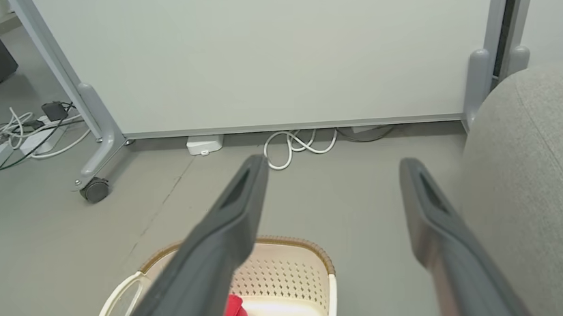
Guess how far the cream basket at pixel 296,277 is from the lens. ~21.2 inches.
how far away is the spot at pixel 511,261 from the cream basket at pixel 296,277 ~12.9 inches.
Give me the range from the camera to the spot at pixel 337,7. ~25.6 inches.
I need the actual distance from the spot at pixel 170,127 to the spot at pixel 114,116, not the on-screen one. ~6.0 inches.
